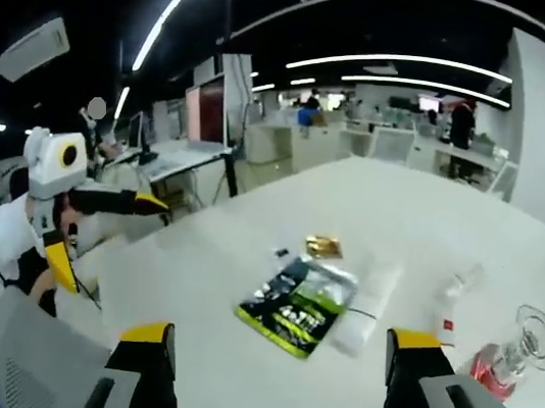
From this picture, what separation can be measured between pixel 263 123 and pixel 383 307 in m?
3.665

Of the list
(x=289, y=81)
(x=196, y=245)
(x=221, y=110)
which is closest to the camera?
(x=196, y=245)

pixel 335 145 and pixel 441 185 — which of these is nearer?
pixel 441 185

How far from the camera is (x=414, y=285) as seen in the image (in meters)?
0.267

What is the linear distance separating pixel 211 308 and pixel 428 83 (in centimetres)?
570.9

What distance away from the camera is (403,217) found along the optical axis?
0.463m

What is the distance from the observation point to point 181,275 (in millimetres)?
337

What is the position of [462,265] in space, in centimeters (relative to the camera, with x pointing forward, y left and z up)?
(28.0, -36.5, -10.5)

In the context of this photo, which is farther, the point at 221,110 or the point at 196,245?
the point at 221,110

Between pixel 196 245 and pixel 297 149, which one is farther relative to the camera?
pixel 297 149

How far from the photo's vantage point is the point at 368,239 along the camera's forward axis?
39.5cm

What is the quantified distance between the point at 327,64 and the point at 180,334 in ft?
18.984

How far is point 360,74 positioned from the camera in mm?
4304

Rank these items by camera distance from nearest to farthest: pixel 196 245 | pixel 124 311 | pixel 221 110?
pixel 124 311
pixel 196 245
pixel 221 110

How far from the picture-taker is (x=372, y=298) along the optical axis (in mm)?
231

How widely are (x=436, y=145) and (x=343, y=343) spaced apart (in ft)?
8.542

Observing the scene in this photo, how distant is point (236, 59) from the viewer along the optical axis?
12.374 feet

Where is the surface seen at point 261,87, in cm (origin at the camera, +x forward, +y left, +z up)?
(489.7, 28.9, 297.9)

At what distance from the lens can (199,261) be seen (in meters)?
0.371

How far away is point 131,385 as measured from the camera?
41mm

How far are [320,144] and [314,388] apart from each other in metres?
2.756

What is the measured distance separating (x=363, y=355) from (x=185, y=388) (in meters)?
0.208

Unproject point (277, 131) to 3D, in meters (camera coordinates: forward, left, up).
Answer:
(3.566, -0.072, 1.260)
